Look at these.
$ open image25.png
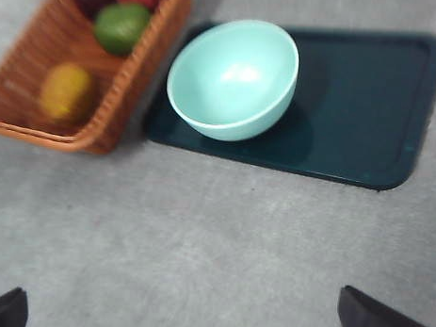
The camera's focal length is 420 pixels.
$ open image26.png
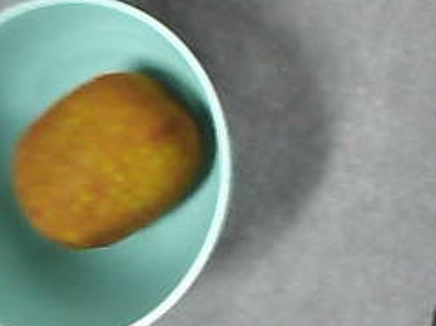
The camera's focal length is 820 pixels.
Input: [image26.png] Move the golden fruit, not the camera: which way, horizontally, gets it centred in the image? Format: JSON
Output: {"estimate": "right"}
